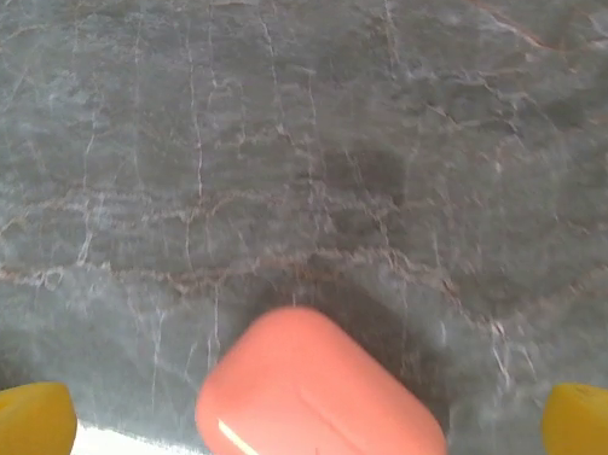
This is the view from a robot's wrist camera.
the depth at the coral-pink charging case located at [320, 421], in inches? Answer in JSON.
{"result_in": 4.2}

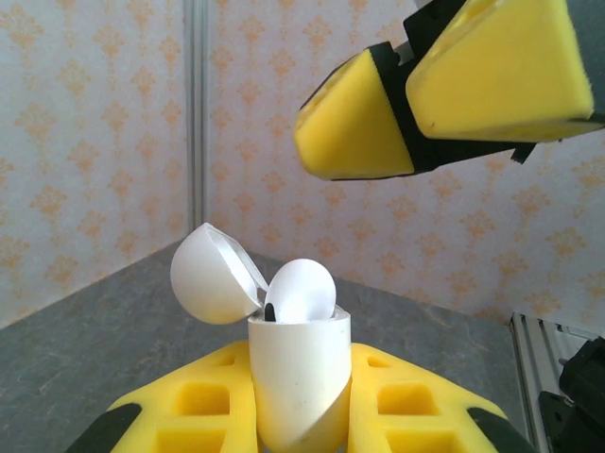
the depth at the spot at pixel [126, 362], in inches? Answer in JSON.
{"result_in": 19.6}

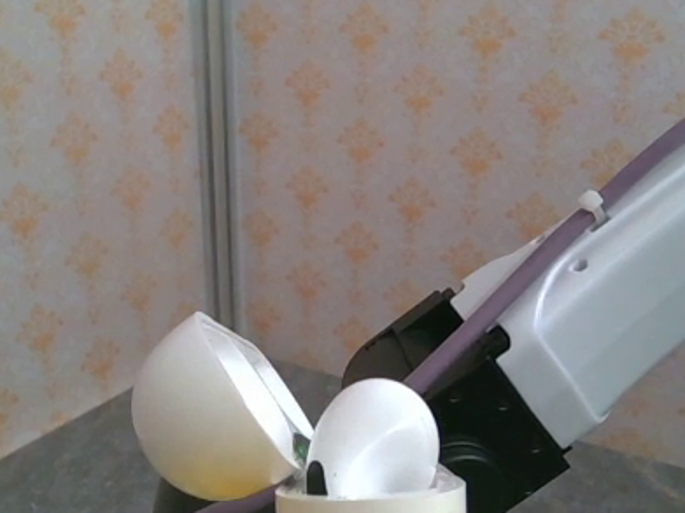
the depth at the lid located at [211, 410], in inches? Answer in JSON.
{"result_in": 2.7}

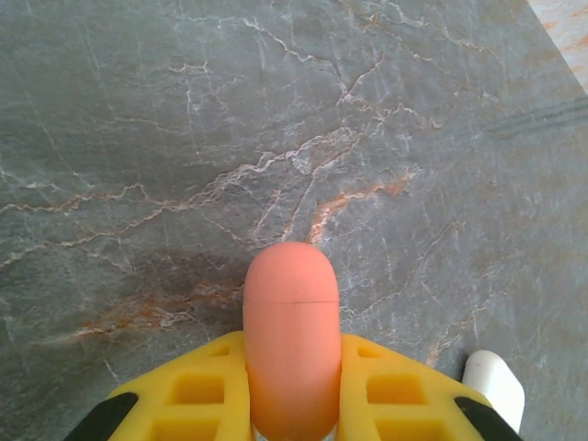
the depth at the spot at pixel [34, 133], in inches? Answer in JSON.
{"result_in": 3.5}

